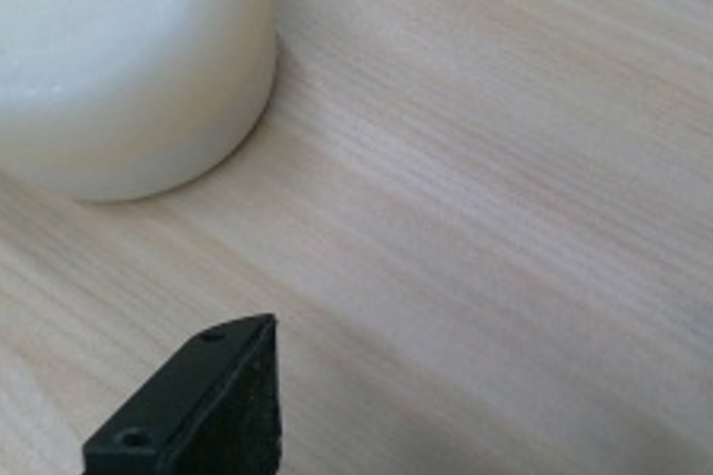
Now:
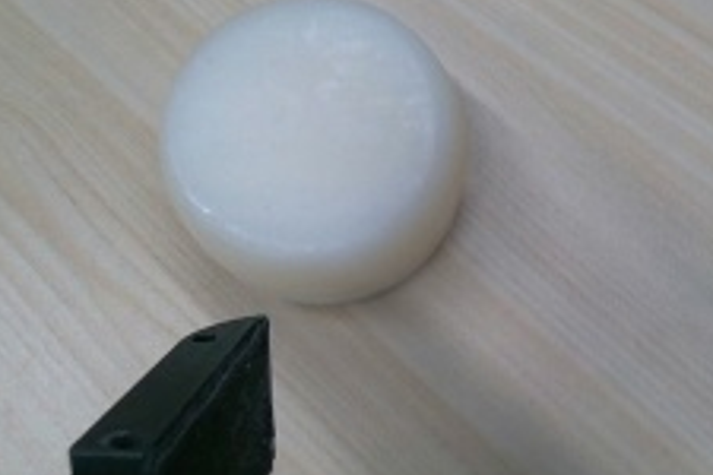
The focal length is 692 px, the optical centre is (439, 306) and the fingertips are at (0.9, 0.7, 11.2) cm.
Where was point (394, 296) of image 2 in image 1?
[218, 182]
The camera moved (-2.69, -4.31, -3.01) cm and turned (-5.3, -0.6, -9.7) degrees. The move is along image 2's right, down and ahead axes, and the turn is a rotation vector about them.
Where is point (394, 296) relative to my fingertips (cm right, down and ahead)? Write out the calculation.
Same point in image 1: (218, 182)
Lens distortion: small
Corrected for the turn = (218, 182) rotated by (5.3, 0.6, 9.7) degrees = (251, 79)
Parallax in y = 79 − 296 = -217 px
Pixels from centre = 79 − 306 = -227 px
Depth = (focal length × move down − pixels from centre × move ahead) / parallax = (692 × (-4.31) − (-227) × (-3.01)) / (-217) = (-2982.52 − 683.27) / (-217) = -3665.79 / (-217) = 16.9 cm
Right of the camera = (x − centre x) × depth / focal length = (394 − 439) × 16.9 / 692 = -1.1 cm
Down from the camera = (y − centre y) × depth / focal length = (296 − 306) × 16.9 / 692 = -0.2 cm
From the fingertips = (right, down, depth) − fingertips = (-1.1, -0.2, 16.9) − (0.9, 0.7, 11.2) = (-2.0, -0.9, 5.7) cm
Is that point where the fingertips would close? no
